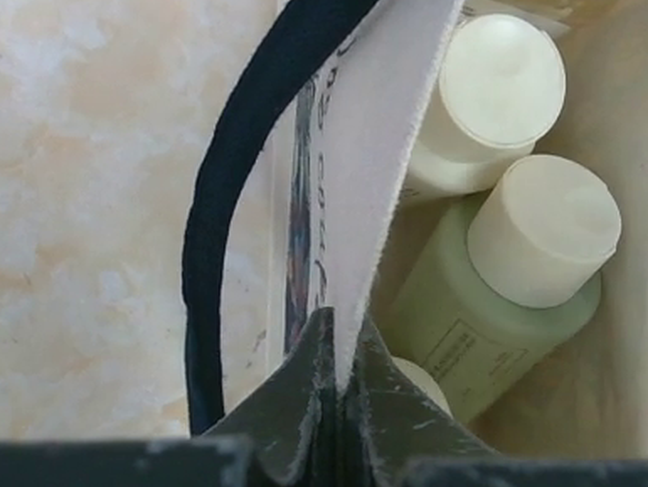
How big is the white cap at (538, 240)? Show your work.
Physical size ≈ 5.3 cm
Endpoints: (499, 294), (590, 172)
Size in pixels = √((590 - 499)² + (294 - 172)²) = 152 px
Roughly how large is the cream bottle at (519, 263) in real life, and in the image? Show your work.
Physical size ≈ 10.6 cm
Endpoints: (415, 363), (603, 184)
Size in pixels = √((603 - 415)² + (363 - 184)²) = 260 px
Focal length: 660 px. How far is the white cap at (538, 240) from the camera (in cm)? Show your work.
Depth = focal length · physical size / size in pixels = 660 · 5.3 / 152 = 23.0 cm
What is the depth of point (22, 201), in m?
0.328
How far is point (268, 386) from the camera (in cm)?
10.0
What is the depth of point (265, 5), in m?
0.357
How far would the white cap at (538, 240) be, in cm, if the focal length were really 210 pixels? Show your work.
Depth = focal length · physical size / size in pixels = 210 · 5.3 / 152 = 7.3 cm
